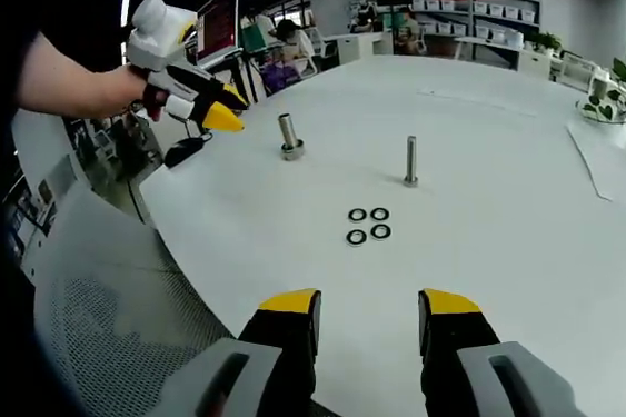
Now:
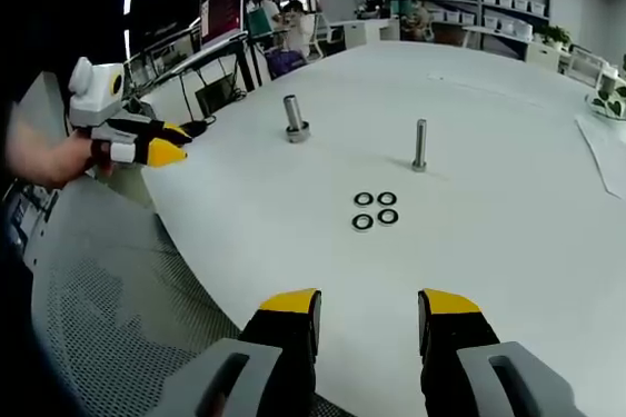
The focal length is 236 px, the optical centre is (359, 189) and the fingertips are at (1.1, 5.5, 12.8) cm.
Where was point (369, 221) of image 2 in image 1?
[362, 236]
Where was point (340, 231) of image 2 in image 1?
[334, 246]
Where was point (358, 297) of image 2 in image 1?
[354, 308]
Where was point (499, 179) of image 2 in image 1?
[490, 190]
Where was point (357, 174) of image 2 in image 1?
[351, 190]
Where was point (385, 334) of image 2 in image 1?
[383, 338]
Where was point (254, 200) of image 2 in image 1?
[250, 217]
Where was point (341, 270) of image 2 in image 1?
[337, 282]
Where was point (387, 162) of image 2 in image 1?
[379, 178]
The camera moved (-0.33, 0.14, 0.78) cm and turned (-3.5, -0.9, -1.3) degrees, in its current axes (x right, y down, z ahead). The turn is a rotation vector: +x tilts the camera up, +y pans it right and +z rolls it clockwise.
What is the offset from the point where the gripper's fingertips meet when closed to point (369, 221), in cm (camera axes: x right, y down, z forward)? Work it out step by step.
In image 1: (362, 236)
Lens distortion: small
Without the rotation = (362, 236) rotated by (3.5, 0.9, 1.3) degrees = (365, 221)
Disparity in x = 365 - 369 = -4 px, too small to triangulate
Estimated depth: about 21.4 cm
Right of the camera = (x - centre x) * depth / focal length = (369 - 359) * 21.4 / 236 = 0.9 cm
Down from the camera = (y - centre y) * depth / focal length = (221 - 189) * 21.4 / 236 = 2.9 cm
Offset = (right, down, depth) - fingertips = (0.9, 2.9, 21.4) - (1.1, 5.5, 12.8) = (-0.2, -2.6, 8.6) cm
Is that point where the fingertips would close? no
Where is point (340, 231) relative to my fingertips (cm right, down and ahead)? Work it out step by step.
In image 1: (334, 246)
Lens distortion: small
Without the rotation = (334, 246) rotated by (3.5, 0.9, 1.3) degrees = (337, 230)
Disparity in x = 337 - 340 = -3 px, too small to triangulate
Estimated depth: about 21.1 cm
Right of the camera = (x - centre x) * depth / focal length = (340 - 359) * 21.1 / 236 = -1.7 cm
Down from the camera = (y - centre y) * depth / focal length = (231 - 189) * 21.1 / 236 = 3.8 cm
Offset = (right, down, depth) - fingertips = (-1.7, 3.8, 21.1) - (1.1, 5.5, 12.8) = (-2.8, -1.7, 8.3) cm
Is that point where the fingertips would close? no
